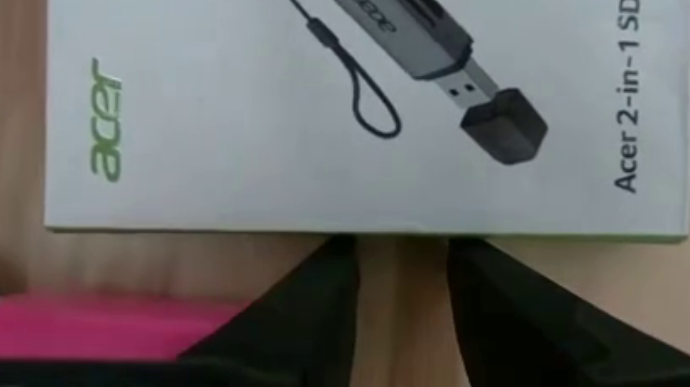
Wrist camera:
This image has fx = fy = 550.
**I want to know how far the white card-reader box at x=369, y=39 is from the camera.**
~92mm.

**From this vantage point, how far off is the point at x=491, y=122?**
~93mm.

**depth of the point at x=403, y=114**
~92mm.

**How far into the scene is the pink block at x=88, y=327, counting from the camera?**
~86mm.

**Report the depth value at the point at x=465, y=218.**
~93mm.

